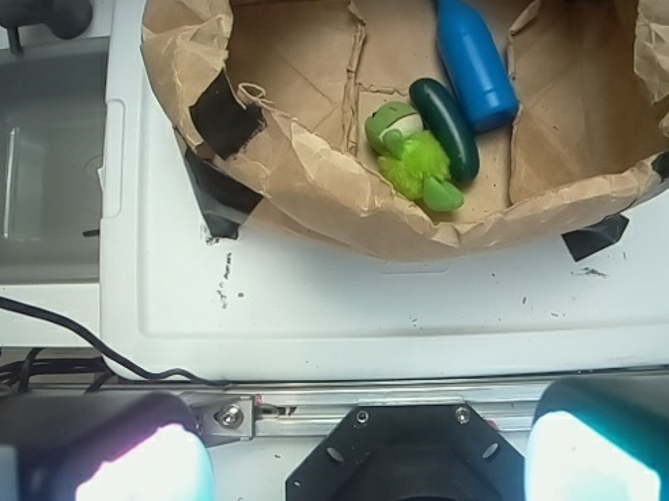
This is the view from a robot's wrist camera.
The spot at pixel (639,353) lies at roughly 0.269m from the camera.
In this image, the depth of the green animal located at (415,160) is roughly 0.262m.
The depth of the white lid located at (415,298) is 0.283m.
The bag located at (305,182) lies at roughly 0.179m from the camera.
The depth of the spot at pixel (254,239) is 0.294m.
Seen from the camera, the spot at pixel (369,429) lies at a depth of 0.263m.
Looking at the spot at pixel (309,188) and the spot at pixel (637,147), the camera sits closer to the spot at pixel (309,188).
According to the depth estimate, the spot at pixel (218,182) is 0.228m from the camera.
